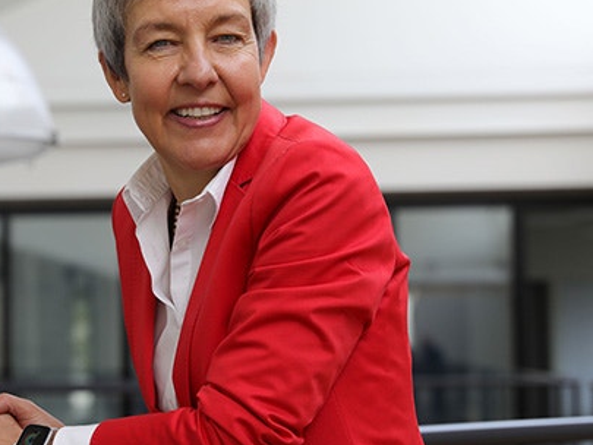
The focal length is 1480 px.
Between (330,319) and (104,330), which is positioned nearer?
(330,319)

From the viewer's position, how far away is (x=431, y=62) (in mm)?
6303

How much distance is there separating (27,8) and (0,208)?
0.95 m

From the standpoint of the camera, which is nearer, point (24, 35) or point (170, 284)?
point (170, 284)

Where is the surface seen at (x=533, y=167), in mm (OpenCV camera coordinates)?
(1006, -234, 6362)

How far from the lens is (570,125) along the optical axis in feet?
20.7

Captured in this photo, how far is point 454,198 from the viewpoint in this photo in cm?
659

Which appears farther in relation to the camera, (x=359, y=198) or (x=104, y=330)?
(x=104, y=330)

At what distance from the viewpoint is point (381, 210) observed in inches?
36.0

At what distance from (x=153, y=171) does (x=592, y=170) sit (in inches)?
217

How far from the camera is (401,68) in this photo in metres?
6.30

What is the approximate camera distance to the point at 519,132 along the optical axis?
6324 mm

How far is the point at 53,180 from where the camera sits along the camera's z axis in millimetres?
6425

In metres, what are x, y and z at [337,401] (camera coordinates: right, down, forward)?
(0.02, 0.11, 0.91)

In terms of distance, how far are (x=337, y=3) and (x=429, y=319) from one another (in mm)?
1465

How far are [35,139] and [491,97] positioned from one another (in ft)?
10.5

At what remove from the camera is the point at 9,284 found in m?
6.68

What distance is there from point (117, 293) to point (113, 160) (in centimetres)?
63

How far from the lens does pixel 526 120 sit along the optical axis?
6.30 meters

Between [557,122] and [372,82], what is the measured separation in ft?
2.60

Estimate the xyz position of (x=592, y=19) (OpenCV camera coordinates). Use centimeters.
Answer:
(125, -86, 632)
